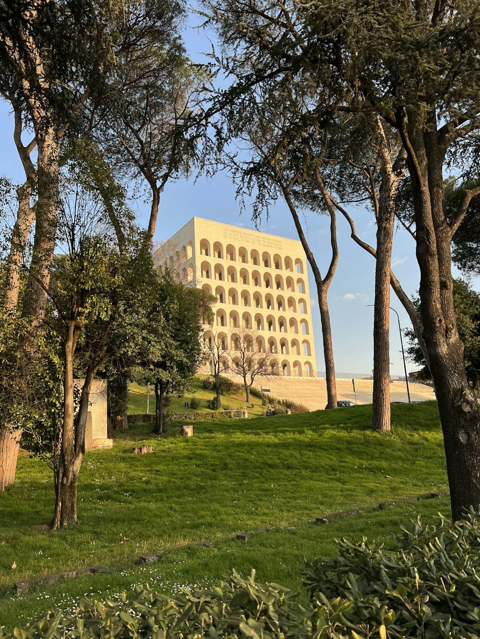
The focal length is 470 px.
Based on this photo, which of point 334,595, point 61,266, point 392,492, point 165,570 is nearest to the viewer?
point 334,595

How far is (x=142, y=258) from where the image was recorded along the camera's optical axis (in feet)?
33.3

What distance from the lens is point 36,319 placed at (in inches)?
411

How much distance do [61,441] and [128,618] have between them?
8772mm

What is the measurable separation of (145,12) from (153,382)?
43.6 feet

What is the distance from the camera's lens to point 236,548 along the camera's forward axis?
644 centimetres

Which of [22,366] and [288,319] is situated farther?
[288,319]

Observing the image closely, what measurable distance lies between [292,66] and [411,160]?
7.04ft

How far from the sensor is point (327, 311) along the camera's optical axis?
72.5 ft

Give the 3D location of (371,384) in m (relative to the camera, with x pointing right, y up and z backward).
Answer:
(16.57, -8.15, -58.50)

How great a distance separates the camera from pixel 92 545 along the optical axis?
7930 millimetres

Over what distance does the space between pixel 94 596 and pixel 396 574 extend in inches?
142

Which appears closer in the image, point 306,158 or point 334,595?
point 334,595

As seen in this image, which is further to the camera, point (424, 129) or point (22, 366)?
point (22, 366)

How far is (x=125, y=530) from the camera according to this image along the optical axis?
28.9ft

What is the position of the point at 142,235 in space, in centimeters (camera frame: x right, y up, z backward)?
(-218, 189, -1041)

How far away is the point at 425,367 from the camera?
27.7 meters

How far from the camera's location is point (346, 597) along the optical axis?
2.07 metres

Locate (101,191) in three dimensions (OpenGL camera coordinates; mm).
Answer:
(-2884, 2660, -9656)

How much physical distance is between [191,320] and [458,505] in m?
18.7

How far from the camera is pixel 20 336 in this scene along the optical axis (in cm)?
961

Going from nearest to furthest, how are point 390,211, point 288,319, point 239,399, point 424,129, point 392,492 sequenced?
point 424,129 → point 392,492 → point 390,211 → point 239,399 → point 288,319

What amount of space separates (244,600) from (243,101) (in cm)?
687
